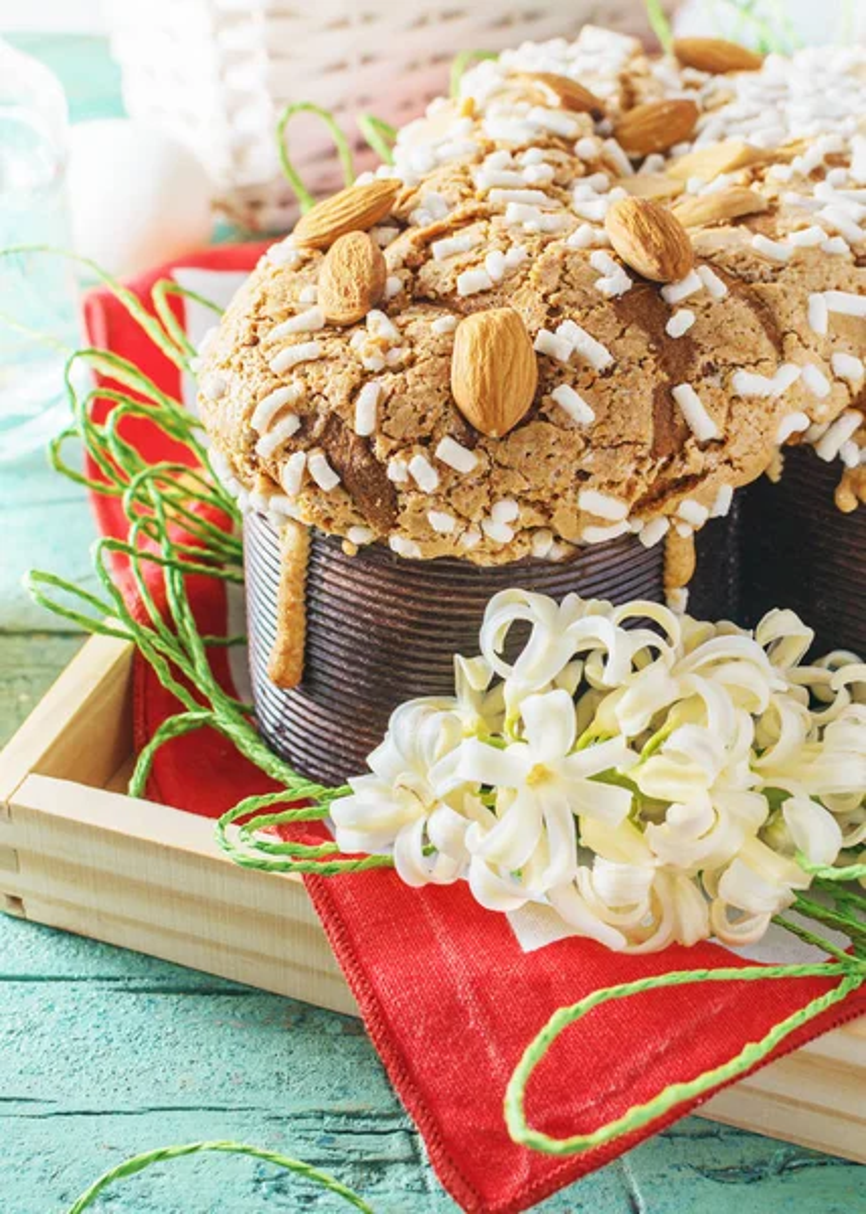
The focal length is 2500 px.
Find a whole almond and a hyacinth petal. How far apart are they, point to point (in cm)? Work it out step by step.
Whole almond: at (492, 371), depth ≈ 42.3 cm
Hyacinth petal: at (559, 842), depth ≈ 42.4 cm
Difference across the image ≈ 8.1 cm
Depth difference = 42.4 - 42.3 = 0.1 cm
Total distance = √(difference across the image² + depth difference²) = √(8.1² + 0.1²) = 8.1 cm
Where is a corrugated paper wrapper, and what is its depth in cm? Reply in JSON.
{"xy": [415, 628], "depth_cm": 45.1}
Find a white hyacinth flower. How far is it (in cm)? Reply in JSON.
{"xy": [624, 773], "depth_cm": 43.3}
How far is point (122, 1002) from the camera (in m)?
0.46
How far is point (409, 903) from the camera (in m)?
0.45
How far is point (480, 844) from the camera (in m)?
0.43
